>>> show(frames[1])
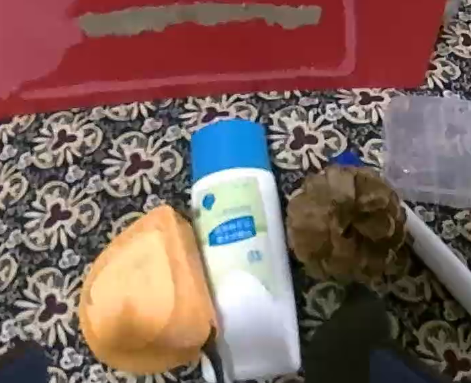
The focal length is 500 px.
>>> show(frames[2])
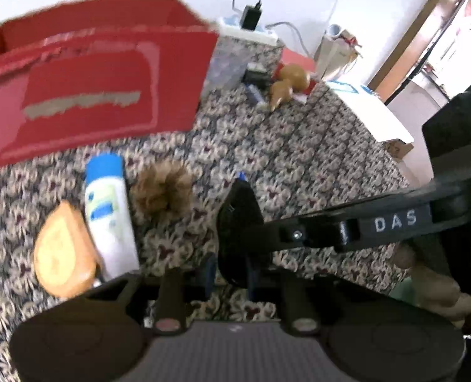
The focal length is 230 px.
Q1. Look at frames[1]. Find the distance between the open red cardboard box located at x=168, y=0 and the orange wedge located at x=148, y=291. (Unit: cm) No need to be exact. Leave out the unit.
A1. 13

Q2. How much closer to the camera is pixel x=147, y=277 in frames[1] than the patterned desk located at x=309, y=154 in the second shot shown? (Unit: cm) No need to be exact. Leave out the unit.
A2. 12

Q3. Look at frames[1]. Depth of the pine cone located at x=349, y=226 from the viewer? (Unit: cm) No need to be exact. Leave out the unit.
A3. 19

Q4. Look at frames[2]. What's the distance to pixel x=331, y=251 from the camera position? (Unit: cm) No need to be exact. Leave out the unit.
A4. 23

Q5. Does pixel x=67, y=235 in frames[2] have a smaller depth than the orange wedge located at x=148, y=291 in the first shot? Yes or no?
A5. Yes

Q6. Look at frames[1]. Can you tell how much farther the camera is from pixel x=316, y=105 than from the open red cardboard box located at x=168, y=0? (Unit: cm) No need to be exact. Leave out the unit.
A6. 5

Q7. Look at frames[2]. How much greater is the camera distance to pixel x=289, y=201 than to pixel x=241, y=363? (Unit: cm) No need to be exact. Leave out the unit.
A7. 21

